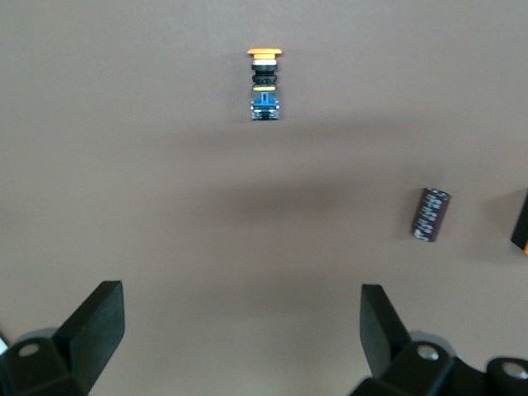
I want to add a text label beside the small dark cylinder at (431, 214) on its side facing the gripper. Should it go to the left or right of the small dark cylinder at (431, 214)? left
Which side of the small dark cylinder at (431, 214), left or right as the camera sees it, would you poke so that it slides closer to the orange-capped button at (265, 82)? right
